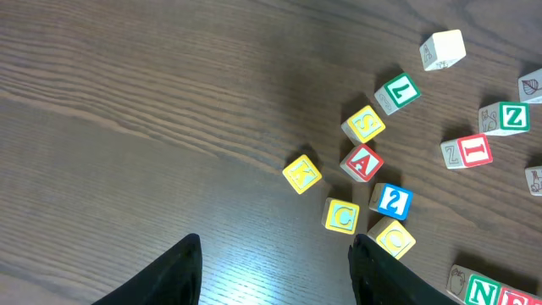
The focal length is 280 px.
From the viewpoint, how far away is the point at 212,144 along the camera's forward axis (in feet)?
1.040

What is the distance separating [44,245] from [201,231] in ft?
0.601

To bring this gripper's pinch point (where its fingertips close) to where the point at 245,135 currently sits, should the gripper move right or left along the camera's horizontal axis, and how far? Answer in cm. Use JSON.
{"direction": "left", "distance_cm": 3.1}

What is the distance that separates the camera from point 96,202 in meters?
0.315

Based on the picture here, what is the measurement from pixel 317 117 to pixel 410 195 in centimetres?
12.7

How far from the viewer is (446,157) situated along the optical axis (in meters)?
0.300

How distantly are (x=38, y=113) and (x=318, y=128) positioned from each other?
33.5cm

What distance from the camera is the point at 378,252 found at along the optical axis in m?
0.077

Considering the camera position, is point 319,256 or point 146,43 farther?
point 146,43

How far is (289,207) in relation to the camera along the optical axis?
1.007 feet

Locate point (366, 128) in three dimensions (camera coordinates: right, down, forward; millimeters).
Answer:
(96, -25, 283)

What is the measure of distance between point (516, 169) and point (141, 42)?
45.9cm

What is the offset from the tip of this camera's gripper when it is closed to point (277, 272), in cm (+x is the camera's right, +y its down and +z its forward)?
(0.6, 9.7, 20.5)

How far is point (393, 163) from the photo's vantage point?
0.308 meters

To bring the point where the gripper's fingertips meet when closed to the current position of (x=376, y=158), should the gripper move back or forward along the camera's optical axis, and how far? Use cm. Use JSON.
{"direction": "forward", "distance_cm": 18.4}

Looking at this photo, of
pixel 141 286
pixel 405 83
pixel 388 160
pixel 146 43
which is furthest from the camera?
pixel 146 43

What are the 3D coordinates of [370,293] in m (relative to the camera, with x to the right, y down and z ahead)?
(0.024, 0.034, 0.066)

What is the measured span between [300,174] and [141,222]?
18.9 cm

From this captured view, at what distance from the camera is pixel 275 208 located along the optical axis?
1.008 ft

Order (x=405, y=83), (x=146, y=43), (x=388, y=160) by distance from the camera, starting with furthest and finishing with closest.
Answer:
(x=146, y=43)
(x=388, y=160)
(x=405, y=83)

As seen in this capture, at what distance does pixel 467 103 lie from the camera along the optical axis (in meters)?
0.312

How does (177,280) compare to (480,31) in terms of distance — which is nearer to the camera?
(177,280)

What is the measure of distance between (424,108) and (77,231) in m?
0.422

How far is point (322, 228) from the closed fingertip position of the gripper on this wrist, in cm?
22.1

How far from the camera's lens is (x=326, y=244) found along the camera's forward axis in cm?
30.2

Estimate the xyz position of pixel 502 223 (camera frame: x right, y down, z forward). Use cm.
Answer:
(25.1, 7.7, 29.7)

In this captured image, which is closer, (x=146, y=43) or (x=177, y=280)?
(x=177, y=280)
